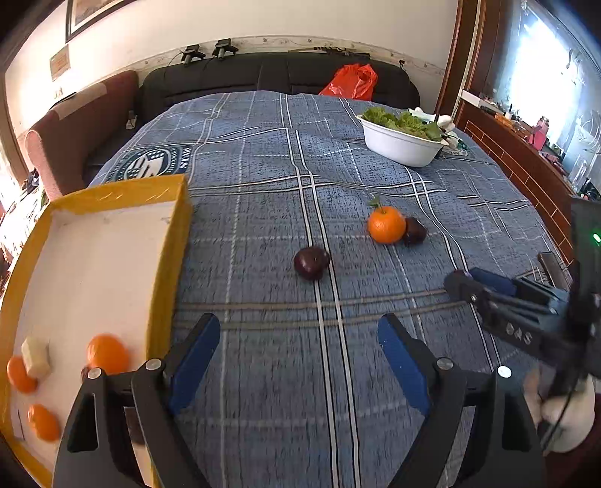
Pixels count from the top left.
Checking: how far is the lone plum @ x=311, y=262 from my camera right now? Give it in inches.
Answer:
Approximately 7.1 inches
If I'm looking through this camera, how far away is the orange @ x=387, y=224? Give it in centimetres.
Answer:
Approximately 20.3 centimetres
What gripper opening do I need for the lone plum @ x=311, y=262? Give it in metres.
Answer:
Approximately 0.026 metres
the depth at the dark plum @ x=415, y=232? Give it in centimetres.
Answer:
Approximately 21.3 centimetres
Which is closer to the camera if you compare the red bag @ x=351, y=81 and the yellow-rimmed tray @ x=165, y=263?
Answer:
The yellow-rimmed tray
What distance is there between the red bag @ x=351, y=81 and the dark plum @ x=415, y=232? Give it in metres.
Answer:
Approximately 0.981 metres
